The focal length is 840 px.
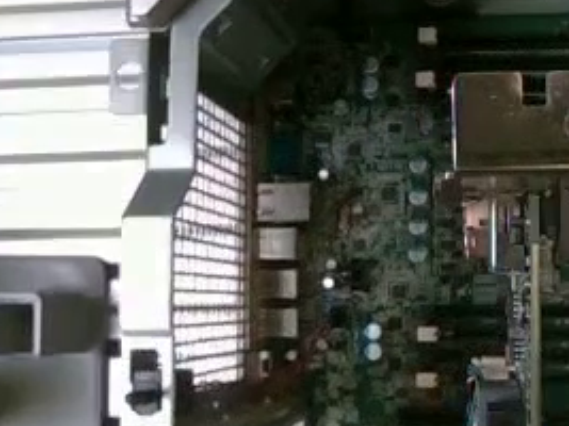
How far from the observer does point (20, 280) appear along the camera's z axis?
0.459m

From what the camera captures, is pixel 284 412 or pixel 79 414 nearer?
pixel 284 412

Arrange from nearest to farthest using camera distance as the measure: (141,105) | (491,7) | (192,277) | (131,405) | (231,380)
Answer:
(131,405)
(141,105)
(192,277)
(231,380)
(491,7)

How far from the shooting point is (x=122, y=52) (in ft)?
0.943

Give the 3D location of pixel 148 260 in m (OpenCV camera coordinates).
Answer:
(-0.040, 0.015, 0.259)

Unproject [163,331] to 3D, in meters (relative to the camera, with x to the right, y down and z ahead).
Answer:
(-0.035, 0.035, 0.255)

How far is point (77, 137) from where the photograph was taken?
46.5 cm

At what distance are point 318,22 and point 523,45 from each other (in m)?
0.095

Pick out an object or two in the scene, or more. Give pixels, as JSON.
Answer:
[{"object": "gpu", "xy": [531, 403]}]

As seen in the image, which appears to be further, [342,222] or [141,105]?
[342,222]

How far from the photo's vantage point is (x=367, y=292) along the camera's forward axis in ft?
1.287

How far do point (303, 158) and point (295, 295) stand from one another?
6.7cm

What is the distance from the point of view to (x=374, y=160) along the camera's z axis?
1.309 ft

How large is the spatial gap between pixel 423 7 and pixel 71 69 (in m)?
0.193

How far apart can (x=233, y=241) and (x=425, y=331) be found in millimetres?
92

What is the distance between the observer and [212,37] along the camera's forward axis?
0.290 meters

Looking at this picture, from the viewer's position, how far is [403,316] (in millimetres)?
387

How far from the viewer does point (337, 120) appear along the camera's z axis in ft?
1.332
